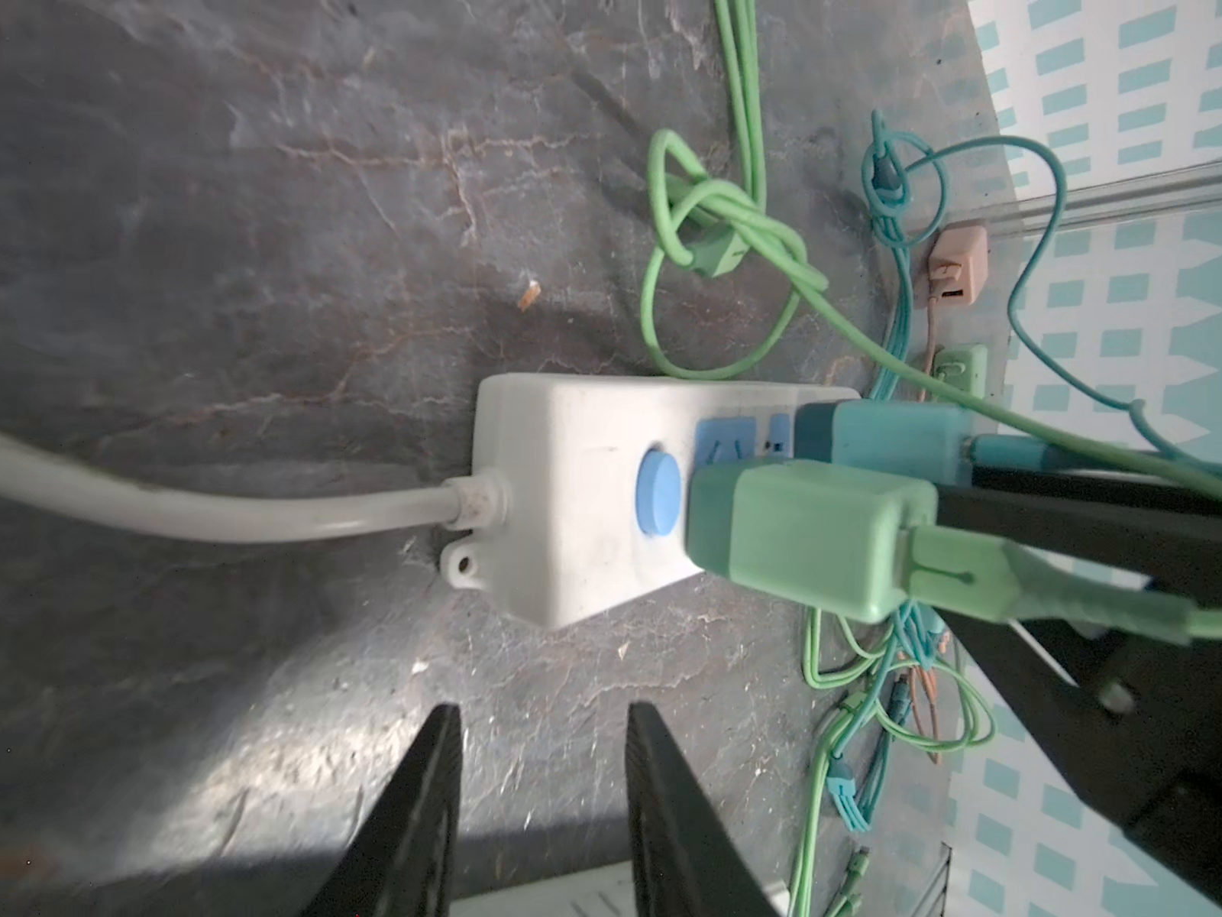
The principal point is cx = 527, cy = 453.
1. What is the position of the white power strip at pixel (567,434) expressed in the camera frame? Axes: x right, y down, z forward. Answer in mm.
(6, -2, 105)
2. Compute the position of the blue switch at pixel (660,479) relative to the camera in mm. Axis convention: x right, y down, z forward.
(29, 8, 122)
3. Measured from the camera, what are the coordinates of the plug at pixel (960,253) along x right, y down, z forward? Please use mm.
(285, -119, 347)
